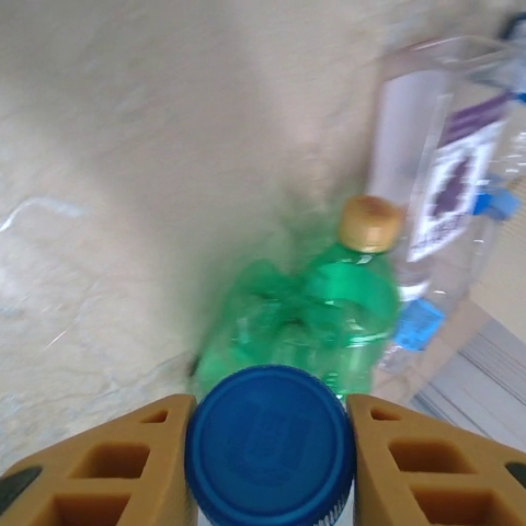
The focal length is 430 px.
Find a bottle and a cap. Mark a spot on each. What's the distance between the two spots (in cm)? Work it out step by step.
Bottle: at (351, 287), depth ≈ 22.9 cm
Cap: at (370, 221), depth ≈ 21.0 cm
Offset in the image plane ≈ 3.4 cm
Depth offset = 22.9 - 21.0 = 1.9 cm
Straight-line distance = √(offset in the image plane² + depth offset²) = √(3.4² + 1.9²) = 3.9 cm
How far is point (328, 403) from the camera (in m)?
0.081
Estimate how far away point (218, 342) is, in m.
0.241
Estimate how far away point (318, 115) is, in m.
0.200
